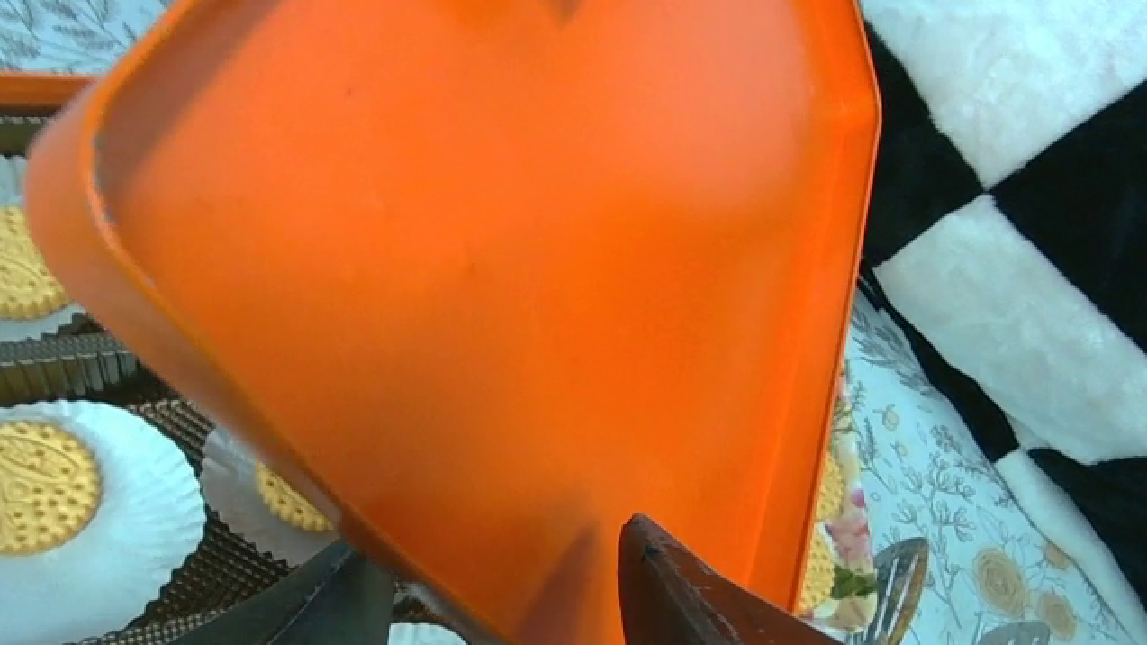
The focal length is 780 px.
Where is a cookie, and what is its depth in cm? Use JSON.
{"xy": [20, 481], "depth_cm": 26.9}
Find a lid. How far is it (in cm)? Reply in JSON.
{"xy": [465, 247], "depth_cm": 14.4}
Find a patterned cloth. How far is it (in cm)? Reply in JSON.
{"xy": [1065, 247], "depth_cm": 34.4}
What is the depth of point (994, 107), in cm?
33.9
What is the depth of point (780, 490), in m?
0.23
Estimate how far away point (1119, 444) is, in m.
0.38
